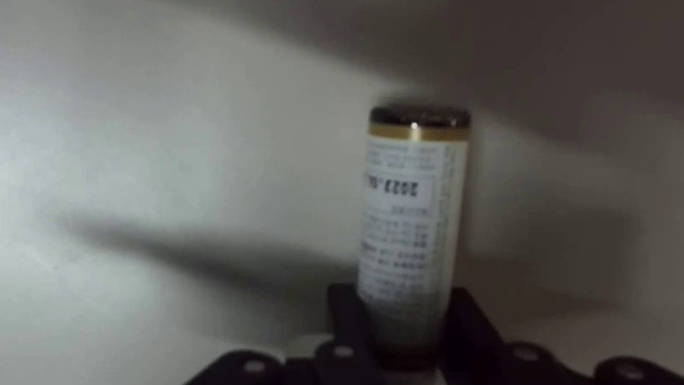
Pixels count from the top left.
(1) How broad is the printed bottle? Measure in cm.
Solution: 2.3 cm
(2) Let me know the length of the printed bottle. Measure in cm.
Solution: 6.1 cm
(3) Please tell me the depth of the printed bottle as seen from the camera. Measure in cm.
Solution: 14.3 cm
